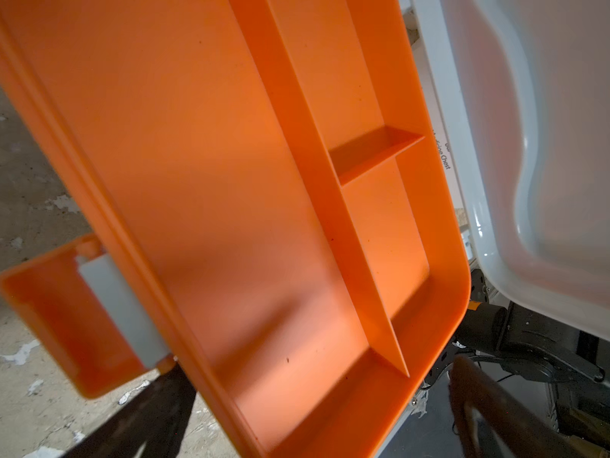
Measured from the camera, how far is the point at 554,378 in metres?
0.259

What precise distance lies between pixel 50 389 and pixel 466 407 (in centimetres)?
21.9

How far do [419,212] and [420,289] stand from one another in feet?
0.140

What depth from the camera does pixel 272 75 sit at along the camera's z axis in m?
0.098

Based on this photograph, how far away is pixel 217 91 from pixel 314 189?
4.9 cm

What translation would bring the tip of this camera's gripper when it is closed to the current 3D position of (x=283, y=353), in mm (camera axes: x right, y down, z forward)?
(-17, 5, 26)

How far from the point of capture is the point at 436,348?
5.35 inches

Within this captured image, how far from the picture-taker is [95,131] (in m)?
0.078

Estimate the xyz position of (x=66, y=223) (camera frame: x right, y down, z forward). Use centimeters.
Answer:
(-14.2, -0.3, 16.6)

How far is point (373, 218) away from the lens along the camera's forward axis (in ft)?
0.413

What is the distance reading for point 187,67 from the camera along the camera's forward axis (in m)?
0.090

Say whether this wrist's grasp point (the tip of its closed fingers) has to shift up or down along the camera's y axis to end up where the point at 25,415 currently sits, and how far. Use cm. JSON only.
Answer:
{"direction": "down", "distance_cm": 4.8}

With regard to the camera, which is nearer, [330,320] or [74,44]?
[74,44]

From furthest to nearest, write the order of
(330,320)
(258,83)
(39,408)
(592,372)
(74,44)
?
(592,372), (39,408), (330,320), (258,83), (74,44)

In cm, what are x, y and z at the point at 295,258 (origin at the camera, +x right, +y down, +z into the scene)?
(-0.4, 1.3, 11.7)

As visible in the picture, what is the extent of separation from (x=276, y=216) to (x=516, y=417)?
96 millimetres

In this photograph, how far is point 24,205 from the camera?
0.157 m

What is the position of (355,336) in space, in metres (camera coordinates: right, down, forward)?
(0.028, 0.054, 0.136)

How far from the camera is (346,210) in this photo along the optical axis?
0.349 ft

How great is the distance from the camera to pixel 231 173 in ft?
0.322

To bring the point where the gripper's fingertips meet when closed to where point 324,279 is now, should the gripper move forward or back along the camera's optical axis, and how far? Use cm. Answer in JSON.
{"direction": "forward", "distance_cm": 3.0}

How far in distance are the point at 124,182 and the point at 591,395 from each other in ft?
1.412

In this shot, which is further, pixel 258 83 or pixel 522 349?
pixel 522 349

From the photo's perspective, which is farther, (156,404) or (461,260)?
(461,260)

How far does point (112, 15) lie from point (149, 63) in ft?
0.050

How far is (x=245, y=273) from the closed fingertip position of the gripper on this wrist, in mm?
47

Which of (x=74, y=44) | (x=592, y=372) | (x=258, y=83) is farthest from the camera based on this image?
(x=592, y=372)
